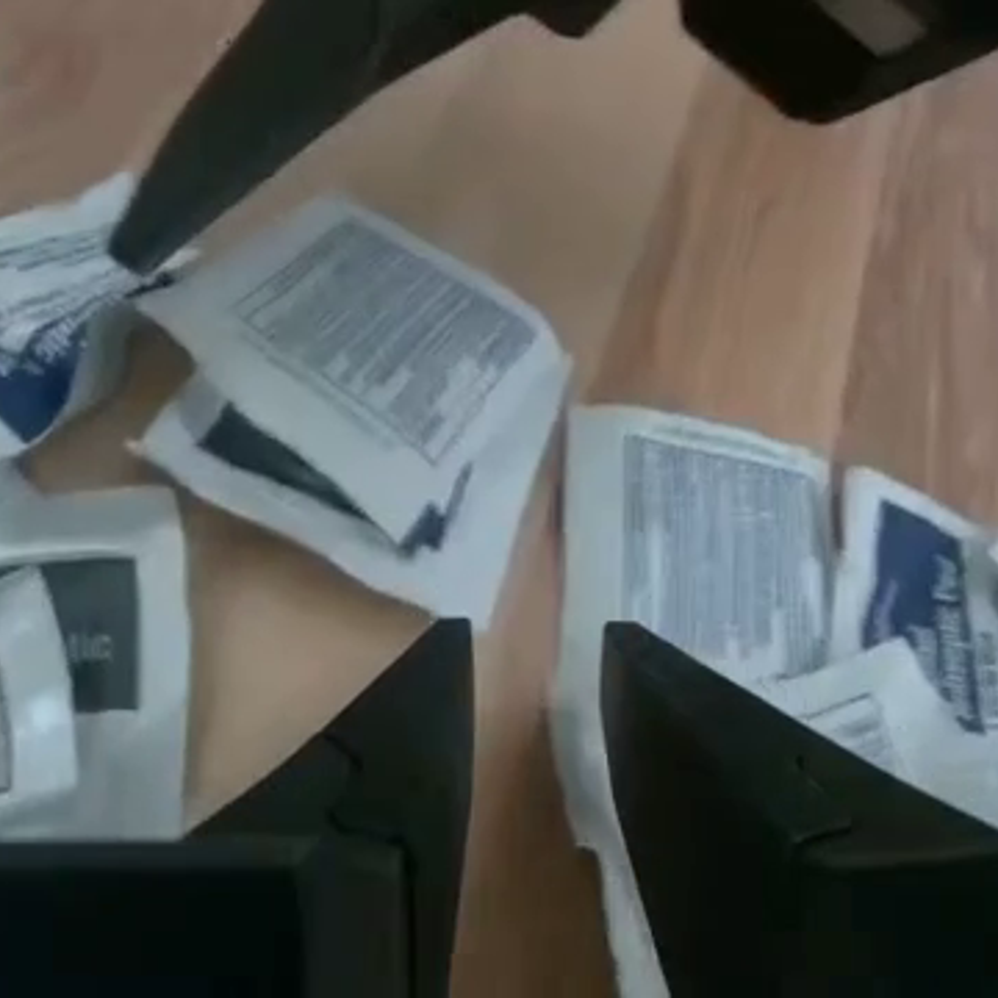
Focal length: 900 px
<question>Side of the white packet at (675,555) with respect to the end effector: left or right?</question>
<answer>Right.</answer>
